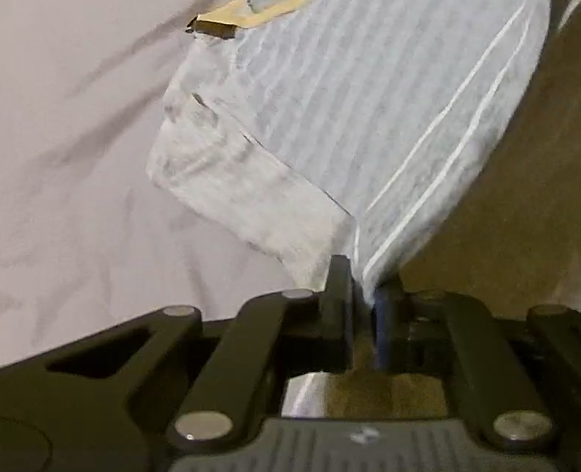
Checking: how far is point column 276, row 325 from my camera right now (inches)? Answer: 3.7in.
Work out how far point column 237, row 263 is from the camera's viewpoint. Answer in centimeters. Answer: 39.6cm.
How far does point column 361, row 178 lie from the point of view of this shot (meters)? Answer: 0.356m.
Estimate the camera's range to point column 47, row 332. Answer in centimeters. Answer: 49.9cm.
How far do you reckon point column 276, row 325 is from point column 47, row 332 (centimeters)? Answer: 47.8cm.
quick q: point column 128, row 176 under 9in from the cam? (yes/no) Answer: No.
